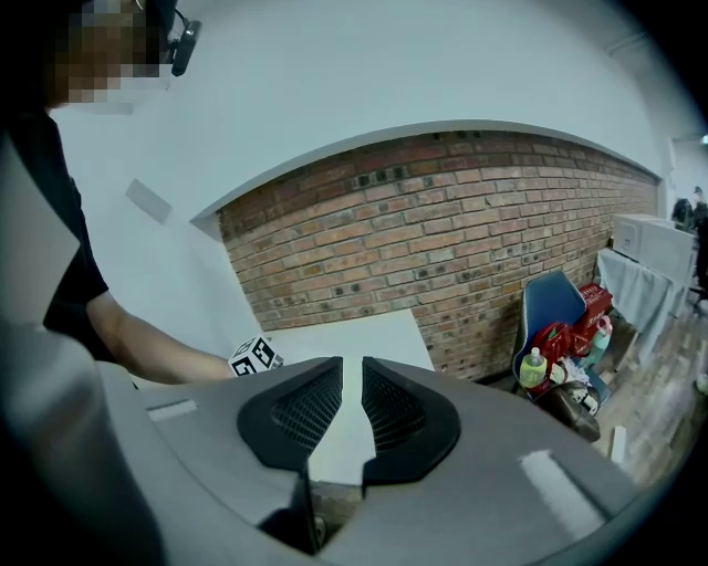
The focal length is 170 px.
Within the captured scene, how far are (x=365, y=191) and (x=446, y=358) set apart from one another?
36.72 inches

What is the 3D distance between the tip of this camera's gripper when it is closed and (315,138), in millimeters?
574

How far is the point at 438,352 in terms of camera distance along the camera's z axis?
0.799 m

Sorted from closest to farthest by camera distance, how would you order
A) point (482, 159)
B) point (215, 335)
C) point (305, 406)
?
point (305, 406), point (482, 159), point (215, 335)

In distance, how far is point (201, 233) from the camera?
602 mm

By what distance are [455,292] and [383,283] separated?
331mm

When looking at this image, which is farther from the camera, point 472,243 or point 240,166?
point 472,243

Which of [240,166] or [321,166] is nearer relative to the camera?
[240,166]

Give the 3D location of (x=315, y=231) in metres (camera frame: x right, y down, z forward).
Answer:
(-0.161, -0.188, 0.655)

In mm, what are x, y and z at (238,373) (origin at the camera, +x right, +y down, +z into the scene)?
(-226, 185, 259)

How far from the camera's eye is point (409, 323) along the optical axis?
2.057 ft

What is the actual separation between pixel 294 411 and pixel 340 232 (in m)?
0.634

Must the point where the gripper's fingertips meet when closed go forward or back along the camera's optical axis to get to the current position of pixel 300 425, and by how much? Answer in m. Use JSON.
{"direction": "back", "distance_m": 0.041}

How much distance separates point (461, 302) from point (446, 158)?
24.22 inches

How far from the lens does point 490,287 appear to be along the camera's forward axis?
2.155 ft

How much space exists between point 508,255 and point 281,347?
43.79 inches

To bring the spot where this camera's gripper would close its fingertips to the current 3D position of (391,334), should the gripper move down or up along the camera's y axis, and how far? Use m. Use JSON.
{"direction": "down", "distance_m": 0.160}

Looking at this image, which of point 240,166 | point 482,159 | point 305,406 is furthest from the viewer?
point 482,159

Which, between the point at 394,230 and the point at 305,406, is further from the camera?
the point at 394,230

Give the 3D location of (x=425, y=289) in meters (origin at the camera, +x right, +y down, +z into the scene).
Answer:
(0.301, 0.048, 0.689)

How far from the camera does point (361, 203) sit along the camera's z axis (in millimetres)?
606

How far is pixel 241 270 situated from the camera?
744mm

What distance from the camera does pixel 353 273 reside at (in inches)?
27.41

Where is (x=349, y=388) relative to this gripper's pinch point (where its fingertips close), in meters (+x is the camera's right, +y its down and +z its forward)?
(-0.012, 0.267, 0.325)

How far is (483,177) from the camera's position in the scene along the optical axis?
515mm

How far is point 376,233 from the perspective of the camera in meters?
0.637

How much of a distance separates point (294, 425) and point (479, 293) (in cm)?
85.8
